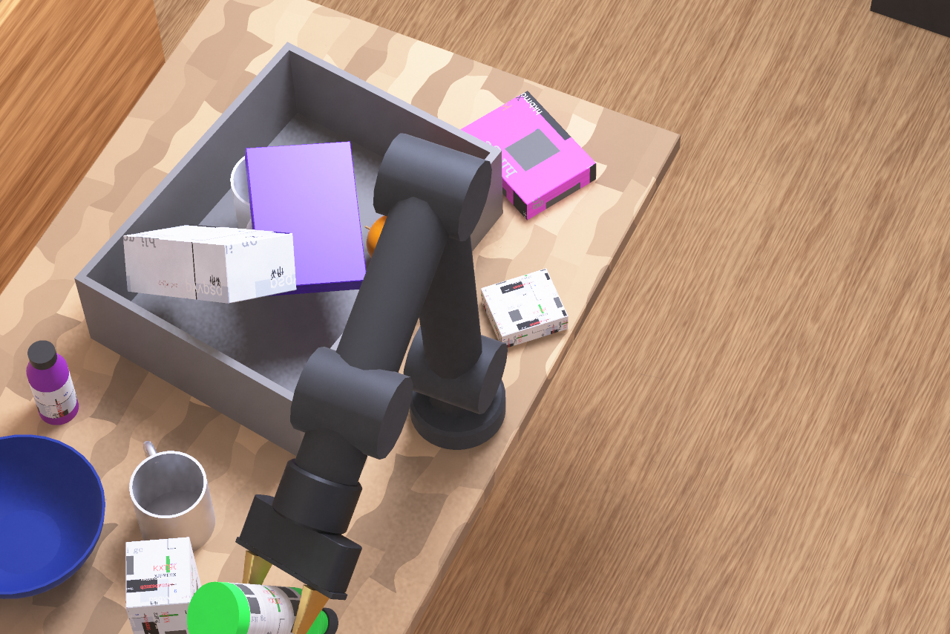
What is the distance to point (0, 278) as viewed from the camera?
315.4cm

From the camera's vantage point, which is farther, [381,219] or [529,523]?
[529,523]

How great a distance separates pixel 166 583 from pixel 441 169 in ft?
1.624

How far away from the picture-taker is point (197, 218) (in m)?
2.892

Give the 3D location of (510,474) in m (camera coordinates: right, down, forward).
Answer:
(0.051, 0.224, 3.534)

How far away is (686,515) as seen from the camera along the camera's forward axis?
3490 mm

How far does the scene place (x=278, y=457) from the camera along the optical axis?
272.5 cm

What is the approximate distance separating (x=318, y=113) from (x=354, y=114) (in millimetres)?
67

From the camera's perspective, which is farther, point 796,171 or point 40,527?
point 796,171

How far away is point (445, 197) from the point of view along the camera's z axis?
2322 mm

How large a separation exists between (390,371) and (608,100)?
5.541 feet

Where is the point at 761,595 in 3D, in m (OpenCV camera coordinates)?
(0.395, 0.384, 3.417)

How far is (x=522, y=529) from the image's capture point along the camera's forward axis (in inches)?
137.12

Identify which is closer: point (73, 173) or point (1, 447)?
point (1, 447)

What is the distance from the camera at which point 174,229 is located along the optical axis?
9.012 ft

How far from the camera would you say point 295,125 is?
2981mm

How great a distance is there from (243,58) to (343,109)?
19.3 cm
